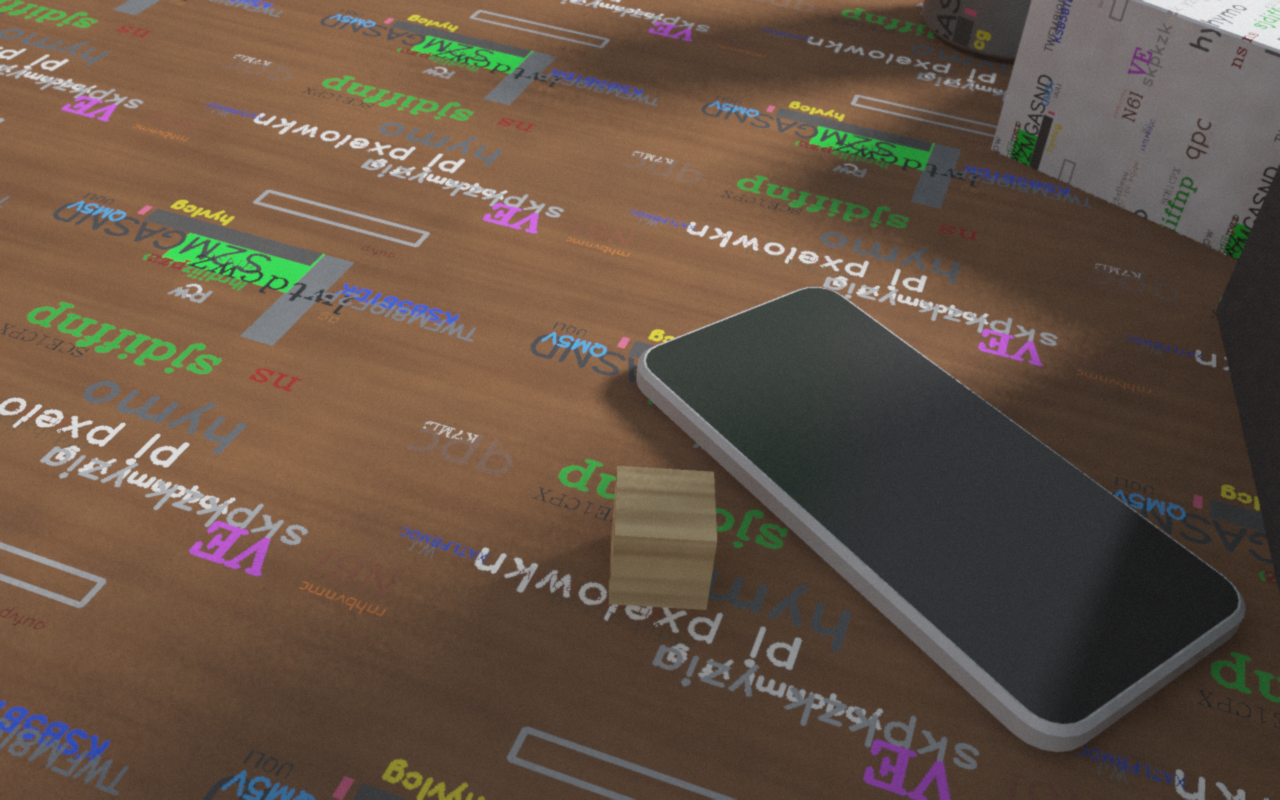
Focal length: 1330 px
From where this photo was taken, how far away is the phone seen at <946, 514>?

roughly 313 millimetres

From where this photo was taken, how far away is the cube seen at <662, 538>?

roughly 281 millimetres

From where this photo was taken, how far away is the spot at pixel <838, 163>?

roughly 456 millimetres

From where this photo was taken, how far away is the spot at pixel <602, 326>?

roughly 374 millimetres

